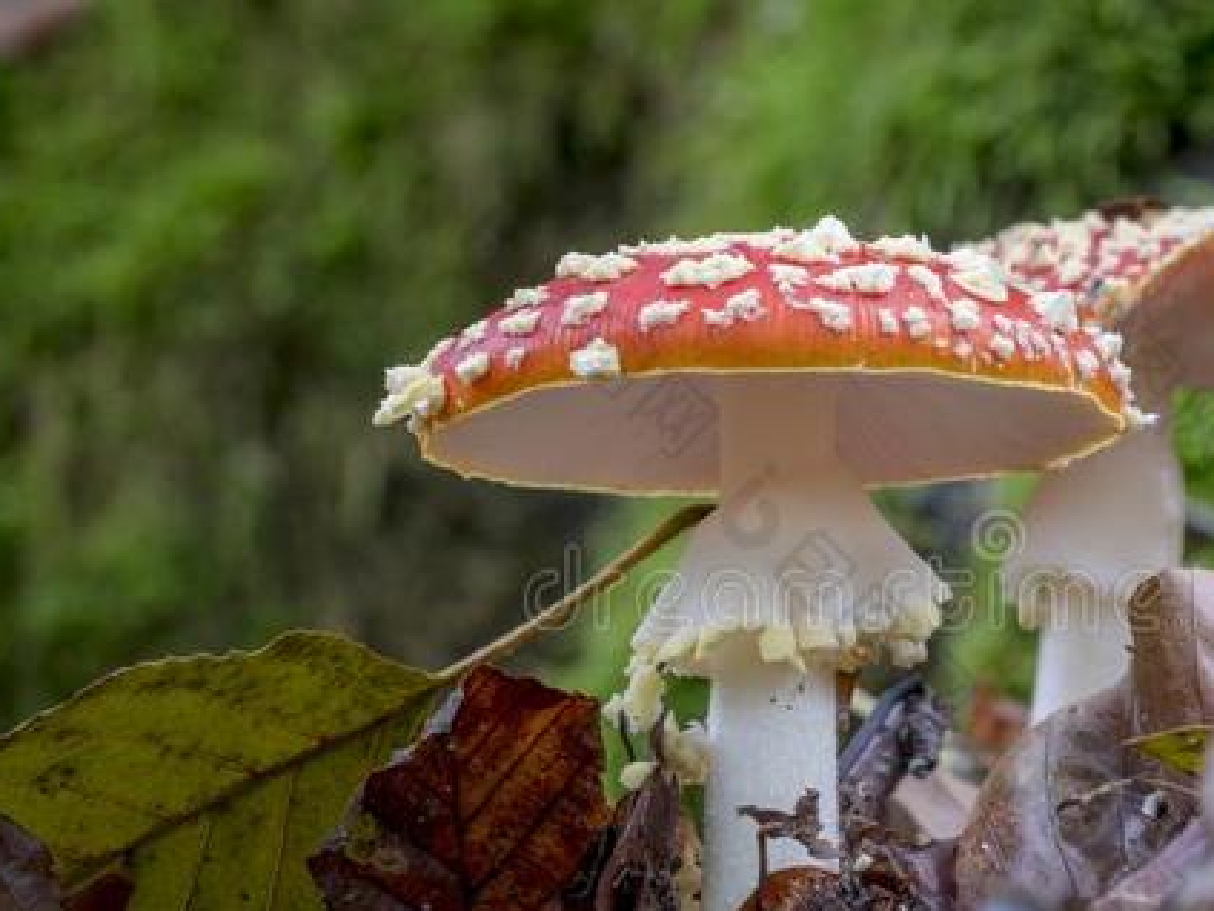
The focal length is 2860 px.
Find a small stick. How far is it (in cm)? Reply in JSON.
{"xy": [579, 594], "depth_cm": 45.0}
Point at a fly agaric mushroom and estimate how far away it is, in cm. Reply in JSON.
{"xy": [777, 459], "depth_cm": 44.6}
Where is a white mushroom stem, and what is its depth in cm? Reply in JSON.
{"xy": [783, 617], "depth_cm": 44.4}
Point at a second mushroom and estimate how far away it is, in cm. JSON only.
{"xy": [1206, 339], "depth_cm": 54.2}
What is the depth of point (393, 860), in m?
0.400
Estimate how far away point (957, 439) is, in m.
0.486
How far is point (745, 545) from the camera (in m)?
0.447
